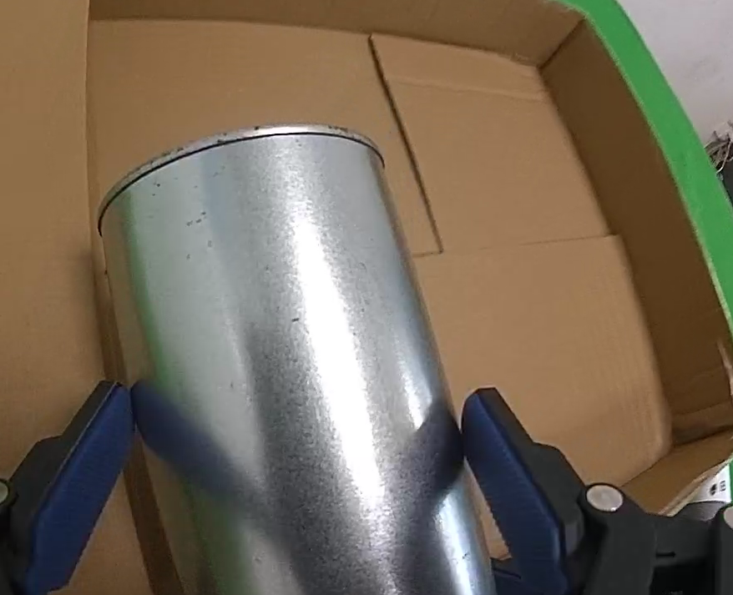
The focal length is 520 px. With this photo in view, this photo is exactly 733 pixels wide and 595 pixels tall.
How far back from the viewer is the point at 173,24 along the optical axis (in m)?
0.260

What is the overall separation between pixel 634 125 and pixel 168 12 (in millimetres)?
326

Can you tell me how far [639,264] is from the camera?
33.4 centimetres

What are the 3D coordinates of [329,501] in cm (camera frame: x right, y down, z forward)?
(-0.6, 4.0, 9.5)

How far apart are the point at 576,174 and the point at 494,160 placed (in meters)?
0.082

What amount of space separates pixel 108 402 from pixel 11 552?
44mm

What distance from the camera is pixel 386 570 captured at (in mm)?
94

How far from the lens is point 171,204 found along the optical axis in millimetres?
105

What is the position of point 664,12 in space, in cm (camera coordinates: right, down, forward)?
(77.4, -66.8, 97.8)

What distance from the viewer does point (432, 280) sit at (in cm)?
26.9

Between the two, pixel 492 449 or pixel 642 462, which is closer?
pixel 492 449

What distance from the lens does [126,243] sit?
110 millimetres

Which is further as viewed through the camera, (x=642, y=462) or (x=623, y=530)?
(x=642, y=462)

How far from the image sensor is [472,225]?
0.972 ft

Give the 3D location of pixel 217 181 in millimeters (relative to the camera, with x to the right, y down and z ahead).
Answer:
(-32, -25, 104)

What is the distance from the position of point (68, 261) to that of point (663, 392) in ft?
1.201

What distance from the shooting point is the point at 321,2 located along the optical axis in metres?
0.285

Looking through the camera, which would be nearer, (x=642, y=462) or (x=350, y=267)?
(x=350, y=267)

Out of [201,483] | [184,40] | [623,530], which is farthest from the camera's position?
[184,40]

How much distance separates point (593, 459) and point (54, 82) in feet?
1.090

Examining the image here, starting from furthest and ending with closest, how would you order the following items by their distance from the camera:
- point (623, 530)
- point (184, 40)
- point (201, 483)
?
1. point (184, 40)
2. point (201, 483)
3. point (623, 530)

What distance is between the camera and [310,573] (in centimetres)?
9.2

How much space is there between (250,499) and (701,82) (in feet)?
5.779
